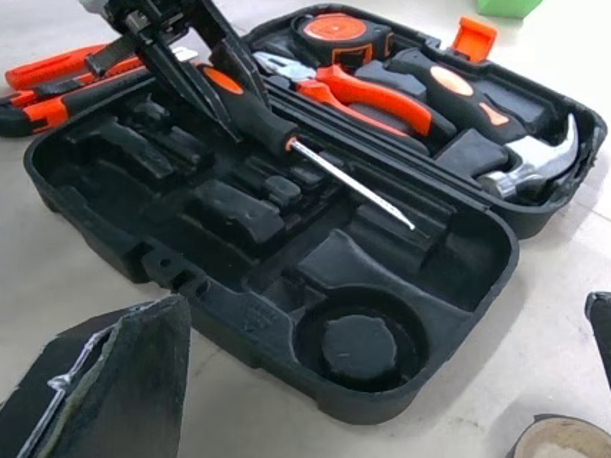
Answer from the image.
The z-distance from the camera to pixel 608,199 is 32.9 cm.
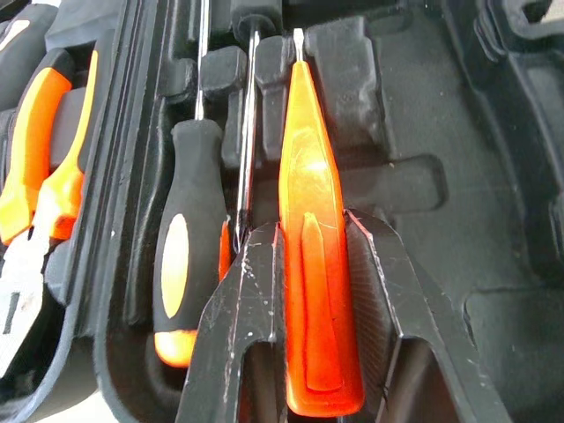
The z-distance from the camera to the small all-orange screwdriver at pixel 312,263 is 8.3 cm.
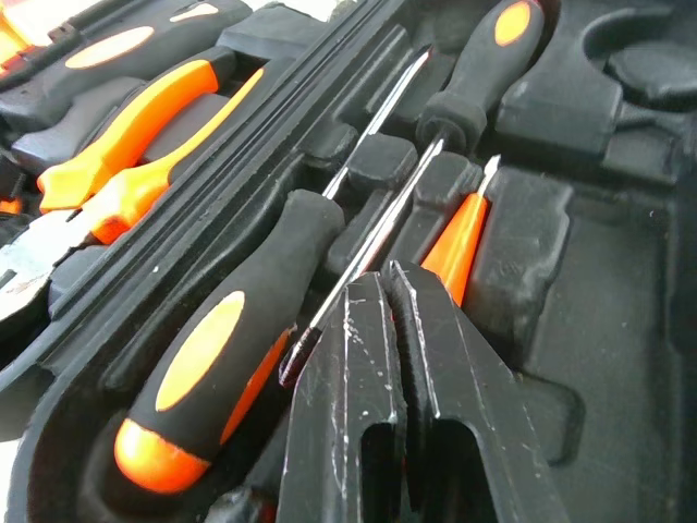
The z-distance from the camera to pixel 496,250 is 10.9 cm.
